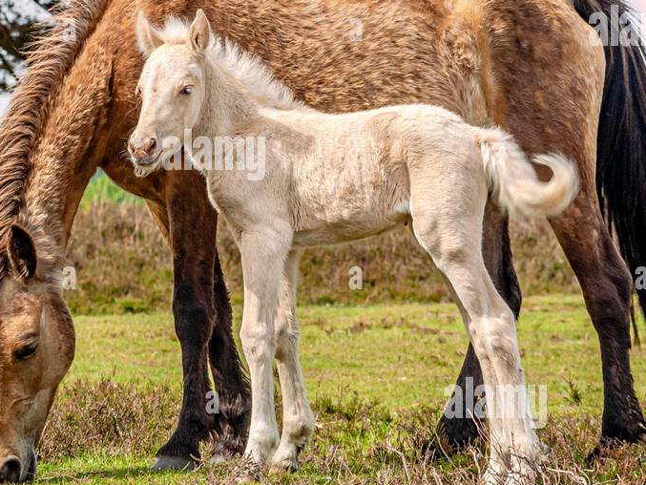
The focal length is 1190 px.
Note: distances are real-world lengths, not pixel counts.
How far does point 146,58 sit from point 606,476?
351 cm

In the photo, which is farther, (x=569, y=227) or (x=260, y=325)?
(x=569, y=227)

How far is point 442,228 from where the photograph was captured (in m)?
6.01

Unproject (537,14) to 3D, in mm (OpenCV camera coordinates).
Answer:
(1416, -1509, 7970)

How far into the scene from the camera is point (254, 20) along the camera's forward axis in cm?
771

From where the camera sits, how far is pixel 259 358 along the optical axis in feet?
20.4

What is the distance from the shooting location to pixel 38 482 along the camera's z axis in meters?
6.80

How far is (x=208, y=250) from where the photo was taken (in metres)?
7.28

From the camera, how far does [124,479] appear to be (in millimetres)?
6853

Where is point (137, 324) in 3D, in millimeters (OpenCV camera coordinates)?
(-2252, 996, 14360)

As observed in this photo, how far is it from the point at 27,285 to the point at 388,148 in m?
2.24

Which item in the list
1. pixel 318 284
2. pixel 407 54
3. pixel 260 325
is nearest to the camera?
pixel 260 325

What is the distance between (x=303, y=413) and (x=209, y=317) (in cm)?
107

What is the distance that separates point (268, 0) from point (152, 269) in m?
9.07

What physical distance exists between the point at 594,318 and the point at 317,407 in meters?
2.43

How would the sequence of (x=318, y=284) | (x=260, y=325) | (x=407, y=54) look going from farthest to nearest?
1. (x=318, y=284)
2. (x=407, y=54)
3. (x=260, y=325)

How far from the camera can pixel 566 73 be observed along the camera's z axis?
26.0 feet

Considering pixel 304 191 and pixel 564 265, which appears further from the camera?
pixel 564 265

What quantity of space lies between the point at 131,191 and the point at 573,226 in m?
2.84

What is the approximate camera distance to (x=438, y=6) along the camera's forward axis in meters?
7.95

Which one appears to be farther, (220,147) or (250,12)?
(250,12)

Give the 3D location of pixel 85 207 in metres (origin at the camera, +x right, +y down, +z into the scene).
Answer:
(-3.93, -0.57, 19.39)

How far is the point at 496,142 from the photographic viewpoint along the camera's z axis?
20.1 feet
